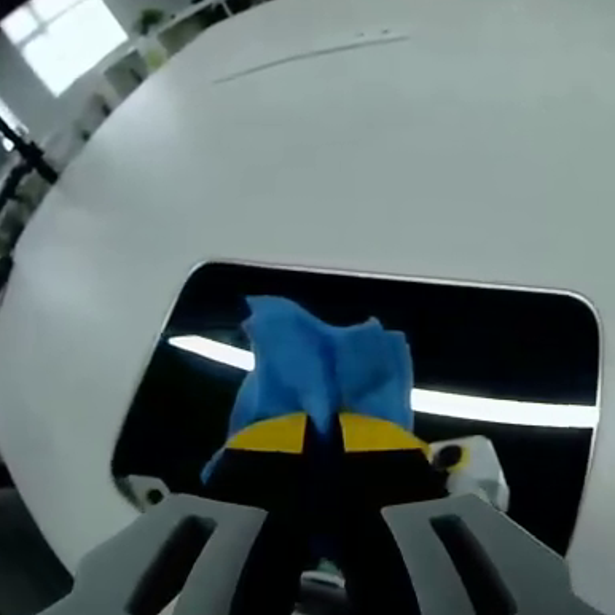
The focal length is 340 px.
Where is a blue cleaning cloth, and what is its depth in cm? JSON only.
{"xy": [322, 368], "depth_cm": 11.5}
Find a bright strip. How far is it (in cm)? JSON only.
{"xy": [442, 403], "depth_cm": 11.7}
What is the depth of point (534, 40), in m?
0.231
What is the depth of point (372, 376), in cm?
11.2
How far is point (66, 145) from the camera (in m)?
3.568
